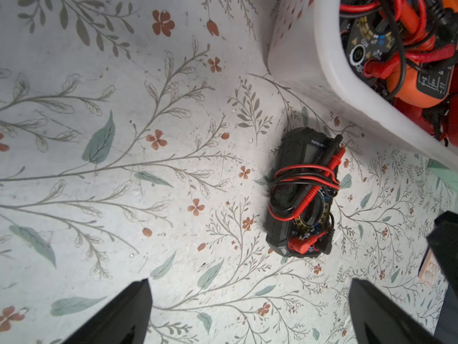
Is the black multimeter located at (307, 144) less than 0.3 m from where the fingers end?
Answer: yes
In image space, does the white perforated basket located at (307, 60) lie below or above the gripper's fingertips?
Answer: above
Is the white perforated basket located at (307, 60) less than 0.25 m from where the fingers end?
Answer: yes
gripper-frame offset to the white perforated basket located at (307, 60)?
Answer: 0.037 m to the right, 0.086 m up, 0.084 m forward
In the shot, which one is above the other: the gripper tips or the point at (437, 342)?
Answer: the gripper tips
